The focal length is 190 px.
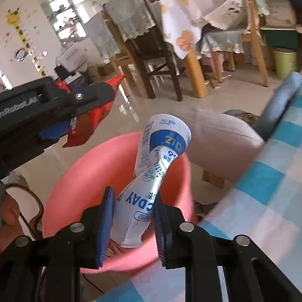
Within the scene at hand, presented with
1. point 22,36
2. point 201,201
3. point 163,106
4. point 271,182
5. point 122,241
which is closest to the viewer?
point 122,241

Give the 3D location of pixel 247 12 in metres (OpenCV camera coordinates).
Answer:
(0.653, -0.874, 0.813)

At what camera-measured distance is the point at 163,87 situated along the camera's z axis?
67.08 inches

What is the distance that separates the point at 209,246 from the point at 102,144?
271 millimetres

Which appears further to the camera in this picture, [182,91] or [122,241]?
[182,91]

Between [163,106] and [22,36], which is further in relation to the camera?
[22,36]

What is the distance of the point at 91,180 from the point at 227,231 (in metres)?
0.236

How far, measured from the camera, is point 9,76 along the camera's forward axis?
2194 mm

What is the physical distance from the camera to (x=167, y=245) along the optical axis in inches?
2.82

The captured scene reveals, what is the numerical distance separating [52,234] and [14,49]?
3295 mm

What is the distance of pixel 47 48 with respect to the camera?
7.897ft

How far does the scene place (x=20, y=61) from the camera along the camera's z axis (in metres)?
2.209

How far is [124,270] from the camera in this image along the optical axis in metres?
0.192

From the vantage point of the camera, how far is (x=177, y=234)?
0.247ft

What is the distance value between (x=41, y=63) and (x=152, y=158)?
3.283 meters

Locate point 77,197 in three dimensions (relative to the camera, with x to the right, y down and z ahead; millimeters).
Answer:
(-125, 80, 294)

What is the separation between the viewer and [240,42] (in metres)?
1.000
